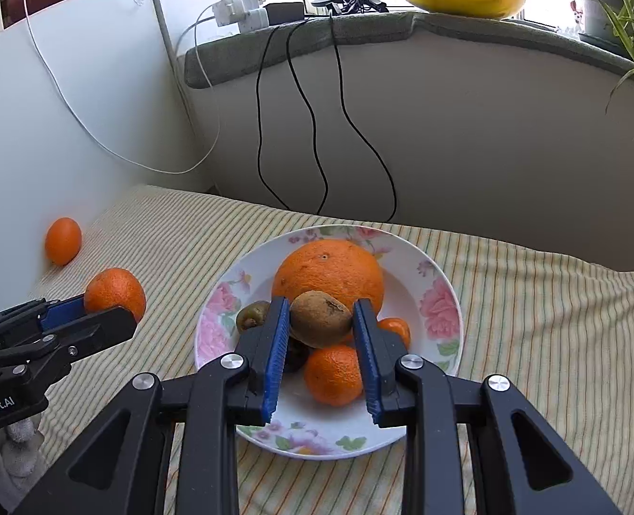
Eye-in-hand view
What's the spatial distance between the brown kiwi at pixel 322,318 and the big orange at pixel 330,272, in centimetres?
5.2 centimetres.
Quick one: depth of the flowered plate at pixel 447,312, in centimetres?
17.1 centimetres.
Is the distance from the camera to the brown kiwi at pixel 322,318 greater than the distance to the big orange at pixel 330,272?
Nope.
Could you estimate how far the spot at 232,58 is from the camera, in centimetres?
37.0 centimetres.
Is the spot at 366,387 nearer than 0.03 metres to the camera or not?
Nope.
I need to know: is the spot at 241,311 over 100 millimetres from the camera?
Yep.
